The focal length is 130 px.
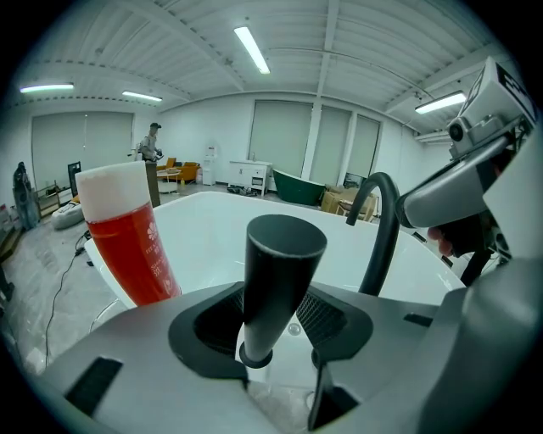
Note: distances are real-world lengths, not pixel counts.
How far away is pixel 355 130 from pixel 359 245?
3.347m

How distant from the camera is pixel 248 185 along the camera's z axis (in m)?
3.193

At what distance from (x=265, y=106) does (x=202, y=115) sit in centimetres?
203.3

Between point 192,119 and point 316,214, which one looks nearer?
point 316,214

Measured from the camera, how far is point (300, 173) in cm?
334.3

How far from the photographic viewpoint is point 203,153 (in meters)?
3.548

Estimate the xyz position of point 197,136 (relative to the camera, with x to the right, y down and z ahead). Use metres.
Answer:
(-2.384, -2.651, 3.351)

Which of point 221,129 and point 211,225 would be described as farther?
point 221,129

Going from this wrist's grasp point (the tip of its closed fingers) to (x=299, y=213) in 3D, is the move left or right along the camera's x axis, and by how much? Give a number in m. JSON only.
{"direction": "right", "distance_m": 0.154}

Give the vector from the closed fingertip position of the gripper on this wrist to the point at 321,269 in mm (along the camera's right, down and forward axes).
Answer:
(316, 280, 669)

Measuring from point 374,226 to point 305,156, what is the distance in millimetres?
2939

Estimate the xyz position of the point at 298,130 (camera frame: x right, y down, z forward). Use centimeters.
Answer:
(68.6, -230.2, 290.7)

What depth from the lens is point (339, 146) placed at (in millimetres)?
2864

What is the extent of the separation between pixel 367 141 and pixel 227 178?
13.431 feet

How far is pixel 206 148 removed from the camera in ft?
10.733

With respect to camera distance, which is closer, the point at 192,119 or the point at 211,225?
the point at 211,225

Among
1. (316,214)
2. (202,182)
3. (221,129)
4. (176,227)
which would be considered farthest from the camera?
(202,182)

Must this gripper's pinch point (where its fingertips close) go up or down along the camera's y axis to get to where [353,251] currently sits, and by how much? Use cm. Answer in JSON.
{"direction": "down", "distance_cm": 15.3}

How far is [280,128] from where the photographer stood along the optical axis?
2.973 m

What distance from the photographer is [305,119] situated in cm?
276.7

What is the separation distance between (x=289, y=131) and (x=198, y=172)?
2.941 metres

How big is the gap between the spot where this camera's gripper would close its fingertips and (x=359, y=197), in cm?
25.5

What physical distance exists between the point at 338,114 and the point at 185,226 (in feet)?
13.145

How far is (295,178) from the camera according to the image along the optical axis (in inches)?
105.12

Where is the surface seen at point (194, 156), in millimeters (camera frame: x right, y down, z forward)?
(-2545, -2061, 3625)

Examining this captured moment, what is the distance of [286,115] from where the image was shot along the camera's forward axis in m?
2.812

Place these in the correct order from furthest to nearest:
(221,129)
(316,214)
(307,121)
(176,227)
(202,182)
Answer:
(202,182), (221,129), (307,121), (316,214), (176,227)
